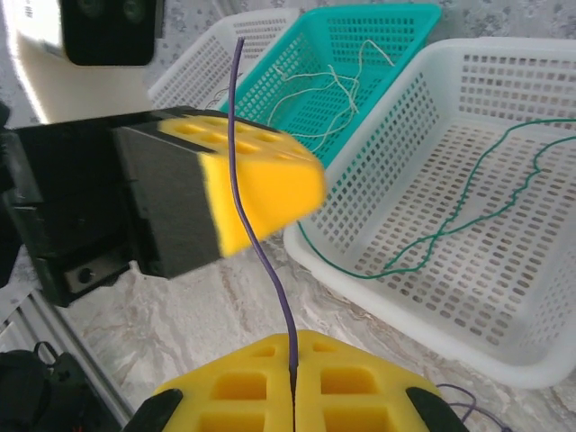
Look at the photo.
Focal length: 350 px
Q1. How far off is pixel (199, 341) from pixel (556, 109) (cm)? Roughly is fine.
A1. 53 cm

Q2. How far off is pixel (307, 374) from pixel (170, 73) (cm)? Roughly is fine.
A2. 80 cm

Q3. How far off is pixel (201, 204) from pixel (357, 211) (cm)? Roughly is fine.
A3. 34 cm

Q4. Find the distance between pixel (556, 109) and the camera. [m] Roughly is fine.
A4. 0.40 m

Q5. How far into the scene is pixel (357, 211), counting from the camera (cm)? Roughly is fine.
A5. 44 cm

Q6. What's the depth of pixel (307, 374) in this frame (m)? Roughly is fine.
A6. 0.07 m

